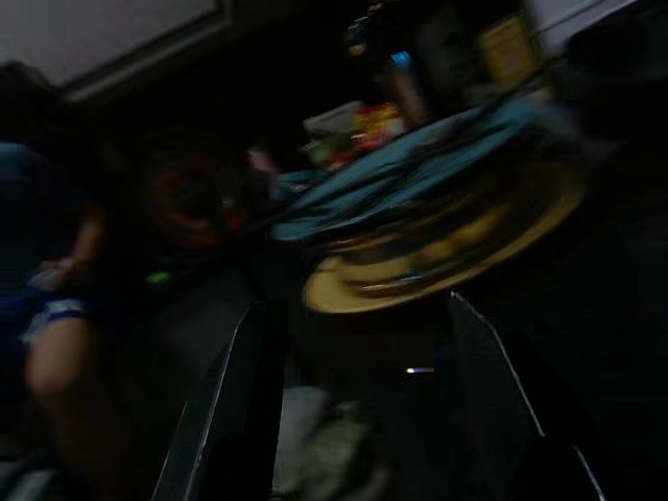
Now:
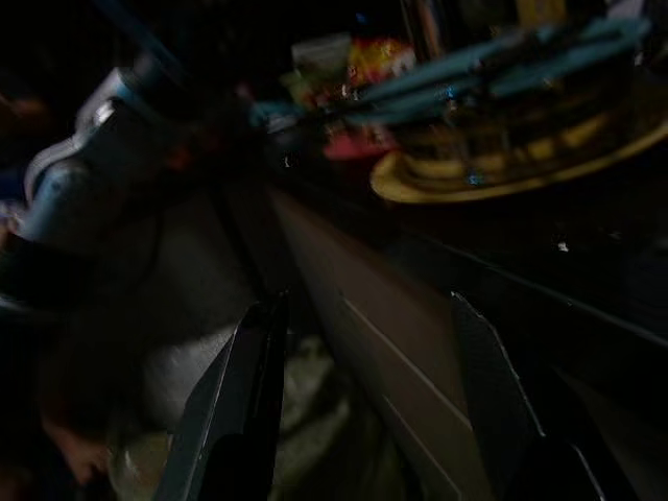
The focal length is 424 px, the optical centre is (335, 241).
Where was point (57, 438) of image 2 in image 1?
out of view
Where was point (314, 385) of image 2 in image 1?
[348, 455]
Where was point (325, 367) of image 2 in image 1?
[360, 434]
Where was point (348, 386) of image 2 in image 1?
[386, 453]
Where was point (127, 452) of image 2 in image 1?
out of view
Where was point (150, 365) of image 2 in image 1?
hidden
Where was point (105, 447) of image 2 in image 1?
out of view
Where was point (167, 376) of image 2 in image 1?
hidden
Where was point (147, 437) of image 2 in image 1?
out of view
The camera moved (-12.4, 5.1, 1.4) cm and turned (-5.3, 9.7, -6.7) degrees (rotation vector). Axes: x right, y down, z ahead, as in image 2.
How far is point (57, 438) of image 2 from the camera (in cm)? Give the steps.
In image 1: out of view, so can't triangulate
Depth by eye: about 87.0 cm
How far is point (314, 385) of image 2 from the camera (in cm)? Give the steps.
In image 1: (348, 455)
Lens distortion: small
Without the rotation = (348, 455) rotated by (5.3, -9.7, 6.7) degrees = (255, 406)
Shift in x = 255 - 314 = -59 px
Pixels from centre = 255 - 335 = -80 px
Depth = (focal length * move right - pixels from centre * move ahead) / shift = (424 * (-12.4) - (-80) * 1.4) / (-59) = (-5257.6 - (-112)) / (-59) = -5145.6 / (-59) = 87.2 cm
